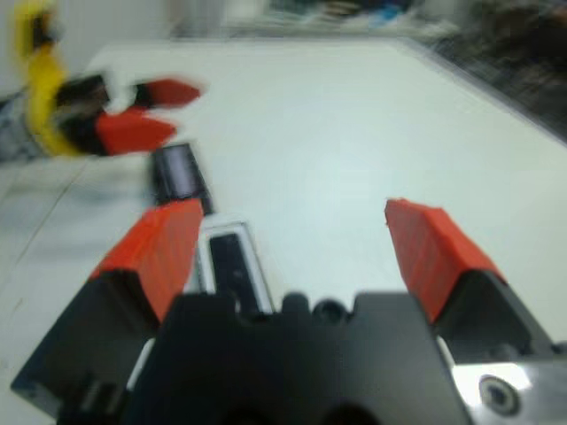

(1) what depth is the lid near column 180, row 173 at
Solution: 10.7 in
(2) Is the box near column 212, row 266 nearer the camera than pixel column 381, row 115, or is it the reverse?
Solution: the box near column 212, row 266
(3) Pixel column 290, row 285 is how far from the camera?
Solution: 9.0 in
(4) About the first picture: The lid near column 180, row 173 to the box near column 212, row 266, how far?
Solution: 4.6 in
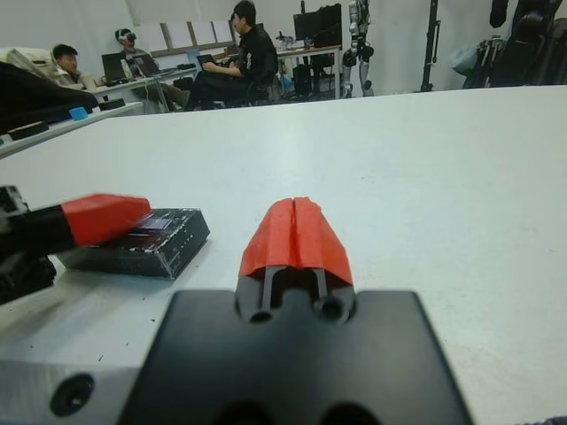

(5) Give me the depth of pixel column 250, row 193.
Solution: 11.5 in
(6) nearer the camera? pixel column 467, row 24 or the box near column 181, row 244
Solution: the box near column 181, row 244
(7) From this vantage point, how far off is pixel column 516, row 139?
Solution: 13.8 in
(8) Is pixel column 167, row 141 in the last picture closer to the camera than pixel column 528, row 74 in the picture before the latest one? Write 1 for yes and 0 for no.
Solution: 1
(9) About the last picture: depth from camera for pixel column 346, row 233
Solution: 8.4 in
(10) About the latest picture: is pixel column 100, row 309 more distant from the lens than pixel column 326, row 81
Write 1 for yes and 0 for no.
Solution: 0
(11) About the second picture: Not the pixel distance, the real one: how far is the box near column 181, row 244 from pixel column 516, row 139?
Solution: 17.1 in
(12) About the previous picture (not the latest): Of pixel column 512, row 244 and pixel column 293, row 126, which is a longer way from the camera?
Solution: pixel column 293, row 126
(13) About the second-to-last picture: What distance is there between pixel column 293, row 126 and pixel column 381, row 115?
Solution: 7.2 in
